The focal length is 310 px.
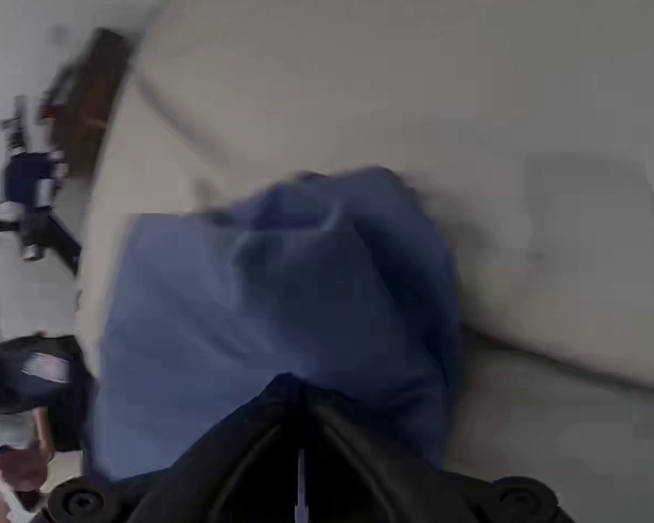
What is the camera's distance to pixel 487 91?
0.102m

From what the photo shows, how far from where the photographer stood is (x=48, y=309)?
1471 millimetres

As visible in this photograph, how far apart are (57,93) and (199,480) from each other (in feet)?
5.863

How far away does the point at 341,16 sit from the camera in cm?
15.8

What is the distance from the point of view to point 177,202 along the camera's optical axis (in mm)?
265

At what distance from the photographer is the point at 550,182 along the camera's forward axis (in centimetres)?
8.8

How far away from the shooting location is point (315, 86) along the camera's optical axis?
165 mm

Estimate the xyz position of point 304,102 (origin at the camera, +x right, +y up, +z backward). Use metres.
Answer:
(-0.012, 0.095, -0.169)

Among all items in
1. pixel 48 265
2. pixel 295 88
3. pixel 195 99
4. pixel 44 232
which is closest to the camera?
pixel 295 88

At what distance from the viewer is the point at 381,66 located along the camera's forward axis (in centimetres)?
13.6

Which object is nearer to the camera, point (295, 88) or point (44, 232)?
point (295, 88)

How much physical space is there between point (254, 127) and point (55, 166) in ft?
4.664

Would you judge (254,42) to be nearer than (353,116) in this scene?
No

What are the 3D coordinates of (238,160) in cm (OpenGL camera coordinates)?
(-6.1, 7.1, -20.4)

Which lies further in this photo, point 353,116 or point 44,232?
point 44,232

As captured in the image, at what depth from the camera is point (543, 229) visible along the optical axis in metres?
0.090

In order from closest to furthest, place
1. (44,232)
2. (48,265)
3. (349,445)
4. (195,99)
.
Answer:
(349,445), (195,99), (44,232), (48,265)

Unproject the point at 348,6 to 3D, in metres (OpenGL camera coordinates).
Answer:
(0.018, 0.164, -0.156)

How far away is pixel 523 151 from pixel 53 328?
2.385 meters

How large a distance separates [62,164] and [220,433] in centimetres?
157.3

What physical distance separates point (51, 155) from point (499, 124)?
1.581 m

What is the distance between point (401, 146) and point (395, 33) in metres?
0.070

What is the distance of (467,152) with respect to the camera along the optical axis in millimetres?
109
